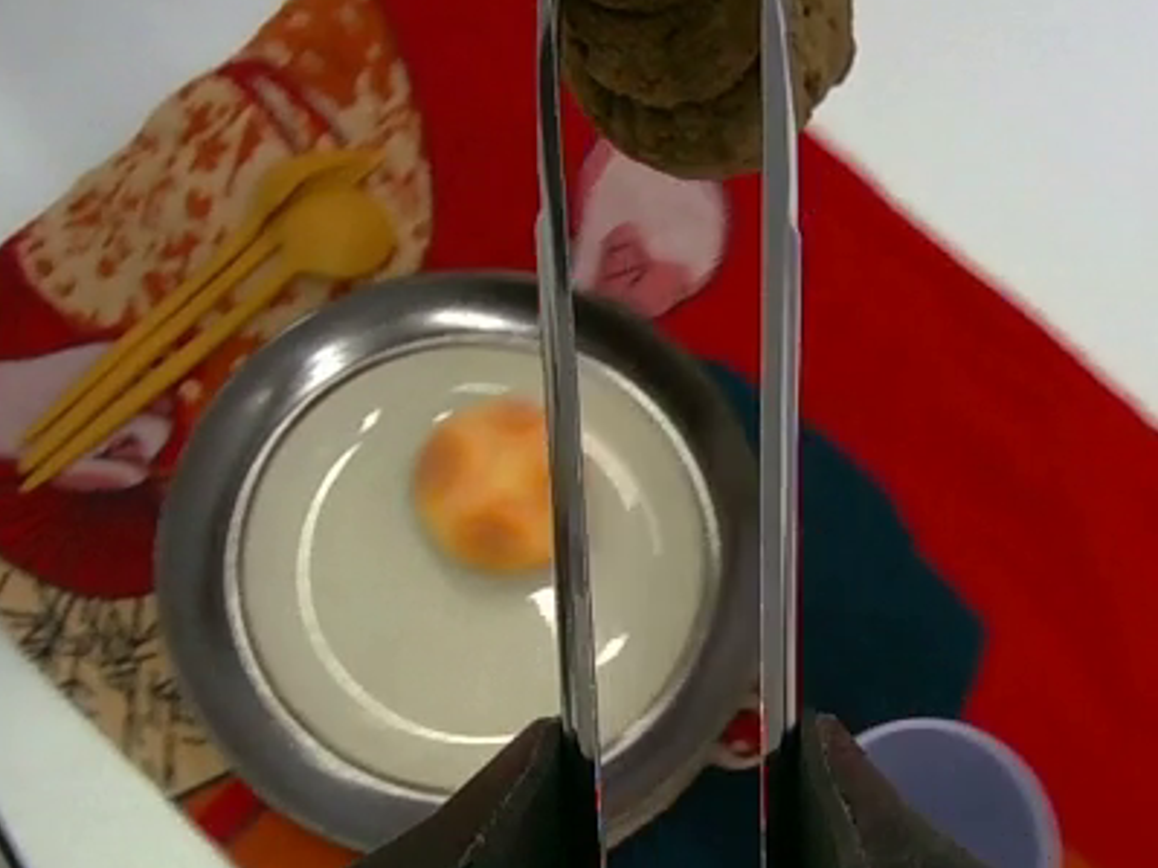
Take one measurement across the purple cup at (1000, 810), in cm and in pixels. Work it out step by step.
Physical size ≈ 6.5 cm
Endpoints: (894, 722), (1061, 861)
Size in the image = sqrt((1061 - 894)^2 + (861 - 722)^2) = 217 px
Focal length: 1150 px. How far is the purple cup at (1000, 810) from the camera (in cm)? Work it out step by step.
Depth = focal length * physical size / size in the image = 1150 * 6.5 / 217 = 34.4 cm
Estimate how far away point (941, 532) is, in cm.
46.4
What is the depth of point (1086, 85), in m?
0.526
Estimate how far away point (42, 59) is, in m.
0.468
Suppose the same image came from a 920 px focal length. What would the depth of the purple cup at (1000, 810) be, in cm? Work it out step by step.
Depth = focal length * physical size / size in the image = 920 * 6.5 / 217 = 27.6 cm
